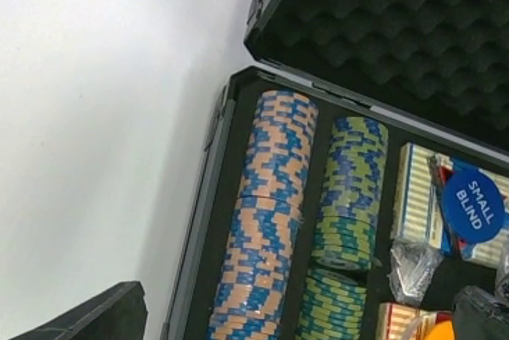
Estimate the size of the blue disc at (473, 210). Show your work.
Physical span ≈ 4.8 cm
Endpoints: (473, 170), (473, 243)
Span in the image = 243 - 170 = 73 px
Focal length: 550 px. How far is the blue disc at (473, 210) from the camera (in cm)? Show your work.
Distance from the camera = focal length · physical span / span in the image = 550 · 4.8 / 73 = 36.2 cm
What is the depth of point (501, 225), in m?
0.358
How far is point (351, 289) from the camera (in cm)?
31.6
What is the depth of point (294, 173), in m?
0.315
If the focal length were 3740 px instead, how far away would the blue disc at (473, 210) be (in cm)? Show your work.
Distance from the camera = focal length · physical span / span in the image = 3740 · 4.8 / 73 = 245.9 cm
